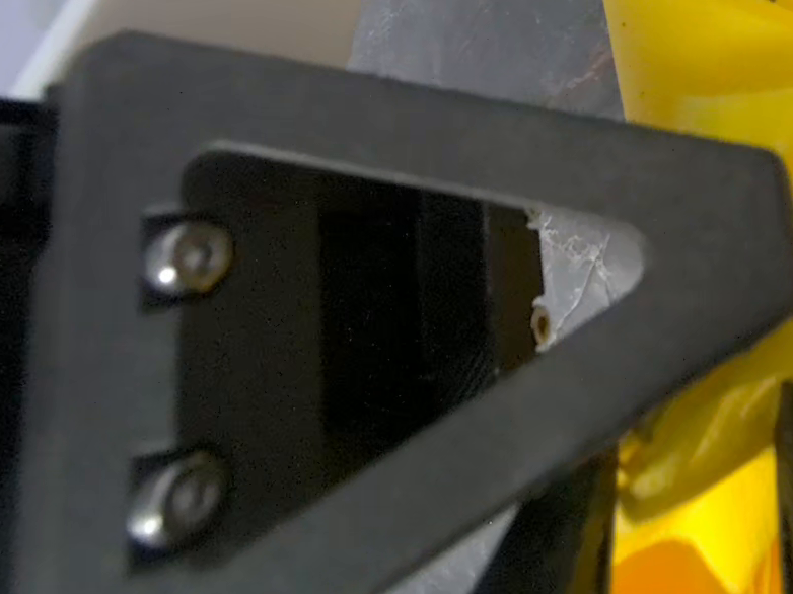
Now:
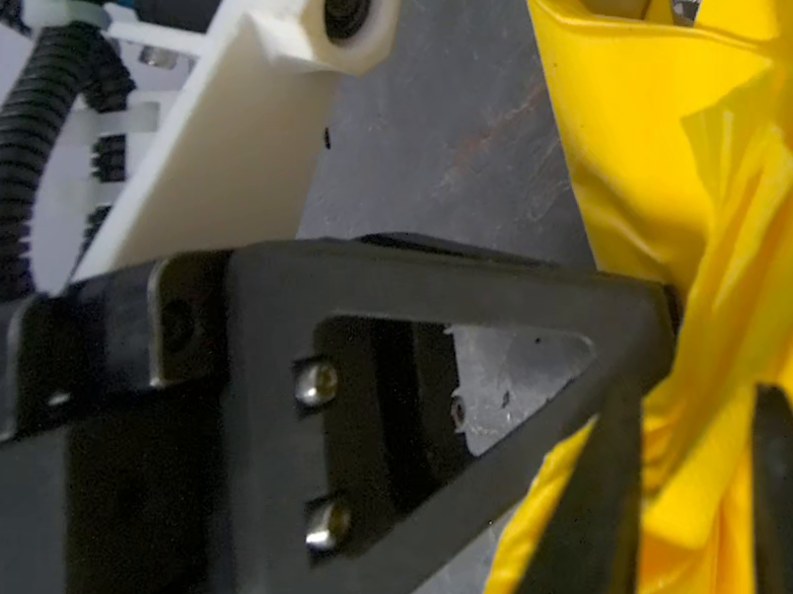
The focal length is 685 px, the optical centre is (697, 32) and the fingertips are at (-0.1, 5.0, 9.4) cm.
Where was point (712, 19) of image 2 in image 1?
out of view
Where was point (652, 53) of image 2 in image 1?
[734, 20]
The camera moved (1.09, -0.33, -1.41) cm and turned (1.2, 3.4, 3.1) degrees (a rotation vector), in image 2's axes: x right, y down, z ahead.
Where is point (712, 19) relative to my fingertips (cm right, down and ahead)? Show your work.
In image 1: out of view, so can't triangulate
Estimated depth ≈ 13.4 cm
Right of the camera = (x − centre x) × depth / focal length = (712 − 697) × 13.4 / 685 = 0.3 cm
Down from the camera = (y − centre y) × depth / focal length = (19 − 32) × 13.4 / 685 = -0.3 cm
From the fingertips = (right, down, depth) − fingertips = (0.3, -0.3, 13.4) − (-0.1, 5.0, 9.4) = (0.4, -5.3, 4.0) cm
Is that point where the fingertips would close? no
